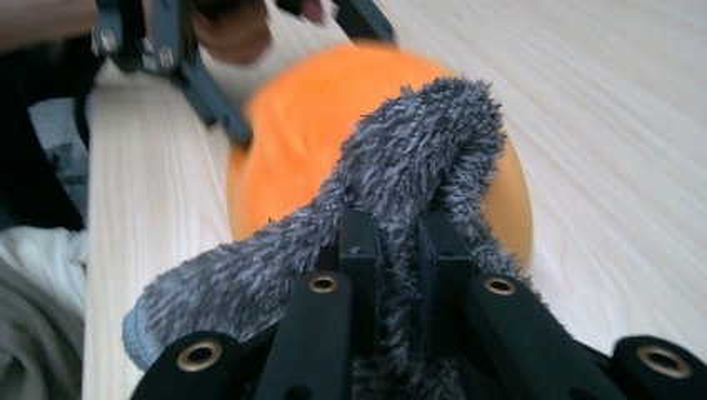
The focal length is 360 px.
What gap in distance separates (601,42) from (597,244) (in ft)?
0.708

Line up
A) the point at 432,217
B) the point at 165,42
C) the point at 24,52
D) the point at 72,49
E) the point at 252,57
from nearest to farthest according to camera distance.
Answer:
the point at 432,217 < the point at 165,42 < the point at 252,57 < the point at 24,52 < the point at 72,49

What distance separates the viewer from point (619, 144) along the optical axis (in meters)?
0.240

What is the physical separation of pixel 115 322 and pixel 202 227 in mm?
65

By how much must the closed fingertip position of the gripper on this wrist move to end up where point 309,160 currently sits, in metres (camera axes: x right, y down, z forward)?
(-0.023, -0.019, 0.003)

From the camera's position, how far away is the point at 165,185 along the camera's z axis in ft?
0.793

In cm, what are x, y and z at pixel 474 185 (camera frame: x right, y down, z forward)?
(3.2, -0.4, 9.6)

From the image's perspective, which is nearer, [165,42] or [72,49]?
[165,42]

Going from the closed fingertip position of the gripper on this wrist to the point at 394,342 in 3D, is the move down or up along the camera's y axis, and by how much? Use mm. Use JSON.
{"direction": "down", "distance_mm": 25}

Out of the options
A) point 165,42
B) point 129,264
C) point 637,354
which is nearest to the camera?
point 637,354

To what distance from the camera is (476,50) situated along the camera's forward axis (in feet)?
1.041

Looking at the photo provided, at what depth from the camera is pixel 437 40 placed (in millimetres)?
330

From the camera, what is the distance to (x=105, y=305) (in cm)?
19.1

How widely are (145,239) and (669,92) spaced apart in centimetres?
37.8

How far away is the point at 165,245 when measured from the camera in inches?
8.35

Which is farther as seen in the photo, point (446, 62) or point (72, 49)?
point (72, 49)

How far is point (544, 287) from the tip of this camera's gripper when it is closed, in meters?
0.120

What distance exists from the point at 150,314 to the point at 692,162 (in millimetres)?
301

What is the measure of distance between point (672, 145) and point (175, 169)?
0.333 m

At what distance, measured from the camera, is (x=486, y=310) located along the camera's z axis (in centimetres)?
6.0

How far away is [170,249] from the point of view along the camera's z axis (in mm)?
210

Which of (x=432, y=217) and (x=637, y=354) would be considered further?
(x=432, y=217)

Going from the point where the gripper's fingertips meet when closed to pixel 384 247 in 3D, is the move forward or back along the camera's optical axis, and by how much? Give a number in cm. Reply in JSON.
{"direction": "back", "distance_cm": 2.7}

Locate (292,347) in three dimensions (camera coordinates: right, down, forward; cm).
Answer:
(-0.9, 2.1, 5.2)

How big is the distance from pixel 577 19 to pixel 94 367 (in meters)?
0.450

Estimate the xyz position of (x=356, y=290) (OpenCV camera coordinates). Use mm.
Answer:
(1, 18, 72)

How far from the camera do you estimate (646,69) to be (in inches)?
11.26
